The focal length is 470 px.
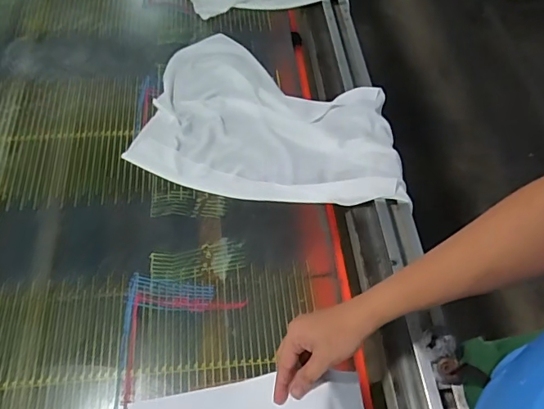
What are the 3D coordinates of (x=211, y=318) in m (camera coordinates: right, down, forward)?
(-0.081, 0.153, 0.626)

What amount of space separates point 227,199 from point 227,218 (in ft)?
0.098

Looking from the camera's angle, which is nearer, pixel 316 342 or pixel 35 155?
pixel 316 342

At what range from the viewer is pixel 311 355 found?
1.769 feet

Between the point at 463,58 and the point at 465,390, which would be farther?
the point at 463,58

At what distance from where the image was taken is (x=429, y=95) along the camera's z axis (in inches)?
71.82

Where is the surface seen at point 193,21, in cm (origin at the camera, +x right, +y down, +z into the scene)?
(-15.9, -37.0, 95.3)

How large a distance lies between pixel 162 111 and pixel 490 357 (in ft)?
2.031

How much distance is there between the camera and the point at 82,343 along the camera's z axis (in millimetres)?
601

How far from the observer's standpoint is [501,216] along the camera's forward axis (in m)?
0.435

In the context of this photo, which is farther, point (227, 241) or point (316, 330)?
point (227, 241)

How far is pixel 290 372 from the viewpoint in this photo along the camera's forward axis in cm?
54.5

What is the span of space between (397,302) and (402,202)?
0.245 metres

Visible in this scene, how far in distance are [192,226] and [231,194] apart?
0.077 meters

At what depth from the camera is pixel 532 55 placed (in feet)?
5.883

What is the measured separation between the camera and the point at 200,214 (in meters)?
0.715

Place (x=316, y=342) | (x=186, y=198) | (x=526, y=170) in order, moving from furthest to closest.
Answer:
1. (x=526, y=170)
2. (x=186, y=198)
3. (x=316, y=342)

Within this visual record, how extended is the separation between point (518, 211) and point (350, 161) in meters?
0.344

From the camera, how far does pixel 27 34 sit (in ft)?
2.973

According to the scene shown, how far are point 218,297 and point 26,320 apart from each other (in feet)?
0.821

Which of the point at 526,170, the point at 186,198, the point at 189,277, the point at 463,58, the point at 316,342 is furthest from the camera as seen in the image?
the point at 463,58

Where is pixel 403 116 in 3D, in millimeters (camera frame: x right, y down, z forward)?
(509, -338, 1798)

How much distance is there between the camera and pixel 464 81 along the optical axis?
69.90 inches
